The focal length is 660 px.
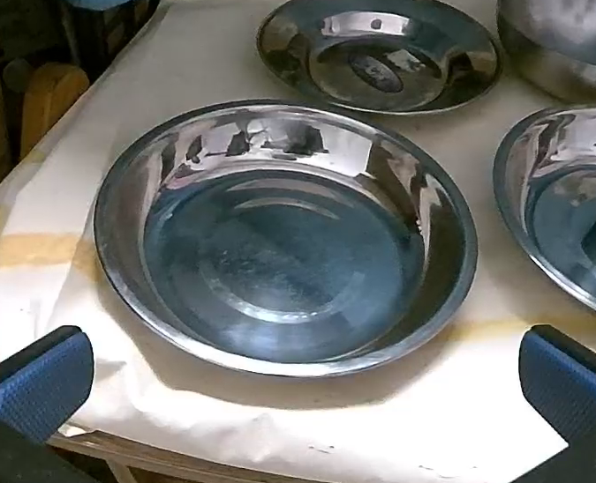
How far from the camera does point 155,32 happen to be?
394 mm

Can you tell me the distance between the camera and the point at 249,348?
247 mm

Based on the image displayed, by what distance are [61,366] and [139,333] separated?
0.389ft

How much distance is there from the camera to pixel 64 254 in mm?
256

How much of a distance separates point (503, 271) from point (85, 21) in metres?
0.272

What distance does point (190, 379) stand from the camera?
22.8 cm

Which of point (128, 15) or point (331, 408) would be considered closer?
point (331, 408)

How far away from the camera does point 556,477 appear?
0.070 metres

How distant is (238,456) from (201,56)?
0.255 metres

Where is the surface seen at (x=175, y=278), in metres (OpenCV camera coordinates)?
(-0.049, 0.015, 0.266)

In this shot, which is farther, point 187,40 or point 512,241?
point 187,40

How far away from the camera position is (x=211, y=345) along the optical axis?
225mm

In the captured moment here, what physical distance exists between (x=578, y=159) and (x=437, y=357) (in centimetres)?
14.3

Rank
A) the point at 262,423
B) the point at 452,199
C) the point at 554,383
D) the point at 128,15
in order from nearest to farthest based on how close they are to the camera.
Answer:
1. the point at 554,383
2. the point at 262,423
3. the point at 452,199
4. the point at 128,15

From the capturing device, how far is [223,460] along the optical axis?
0.220m

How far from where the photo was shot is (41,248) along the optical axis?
0.257m

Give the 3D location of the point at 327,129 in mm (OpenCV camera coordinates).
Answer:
(14, -52, 307)

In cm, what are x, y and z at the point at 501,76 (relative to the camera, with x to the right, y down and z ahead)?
(11.9, -9.5, 36.8)

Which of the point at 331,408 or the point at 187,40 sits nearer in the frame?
the point at 331,408

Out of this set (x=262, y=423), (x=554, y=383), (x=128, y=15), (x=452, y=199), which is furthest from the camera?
(x=128, y=15)

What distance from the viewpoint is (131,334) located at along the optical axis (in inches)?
9.31

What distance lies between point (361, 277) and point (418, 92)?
0.148 m

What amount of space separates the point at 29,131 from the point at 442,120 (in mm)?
223
